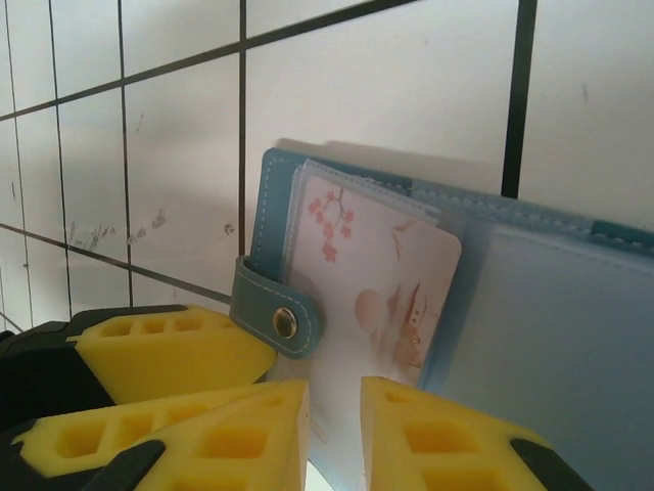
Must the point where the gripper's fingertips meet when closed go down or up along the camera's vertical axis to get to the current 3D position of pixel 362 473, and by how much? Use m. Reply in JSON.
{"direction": "down", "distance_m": 0.031}

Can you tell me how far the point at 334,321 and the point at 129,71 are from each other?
17.6cm

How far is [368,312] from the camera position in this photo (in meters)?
0.111

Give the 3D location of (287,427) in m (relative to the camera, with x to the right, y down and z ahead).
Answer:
(-0.007, 0.030, 0.068)

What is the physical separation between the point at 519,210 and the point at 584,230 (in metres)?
0.014

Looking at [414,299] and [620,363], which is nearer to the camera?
[620,363]

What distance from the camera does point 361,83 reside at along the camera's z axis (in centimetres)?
11.9

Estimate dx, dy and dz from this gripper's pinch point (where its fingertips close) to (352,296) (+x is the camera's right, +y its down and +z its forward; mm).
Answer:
(5, -21, 21)

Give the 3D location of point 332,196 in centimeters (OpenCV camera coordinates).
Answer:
(0.2, -1.5, 11.5)

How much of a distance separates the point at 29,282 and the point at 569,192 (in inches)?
16.56

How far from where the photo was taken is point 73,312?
29.3cm

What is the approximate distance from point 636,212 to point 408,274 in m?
0.049

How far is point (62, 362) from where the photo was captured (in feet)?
0.413

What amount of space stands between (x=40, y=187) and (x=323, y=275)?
0.986 ft

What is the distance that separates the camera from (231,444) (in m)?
0.072

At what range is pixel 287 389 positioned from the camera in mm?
82

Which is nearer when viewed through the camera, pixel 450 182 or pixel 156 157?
pixel 450 182

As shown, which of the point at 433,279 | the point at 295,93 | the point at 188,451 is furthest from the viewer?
the point at 295,93

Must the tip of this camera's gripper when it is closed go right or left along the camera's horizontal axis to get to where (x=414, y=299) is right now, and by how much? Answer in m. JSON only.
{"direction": "right", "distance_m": 0.020}

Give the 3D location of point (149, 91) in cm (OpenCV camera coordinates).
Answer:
(-8.6, -7.7, 19.6)

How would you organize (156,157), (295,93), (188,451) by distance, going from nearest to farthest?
(188,451) → (295,93) → (156,157)

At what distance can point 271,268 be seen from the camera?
138 mm

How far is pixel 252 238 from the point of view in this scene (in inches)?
5.72

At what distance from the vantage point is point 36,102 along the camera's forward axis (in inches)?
11.79

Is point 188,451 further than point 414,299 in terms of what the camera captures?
No

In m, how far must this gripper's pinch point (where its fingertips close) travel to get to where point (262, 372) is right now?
0.058
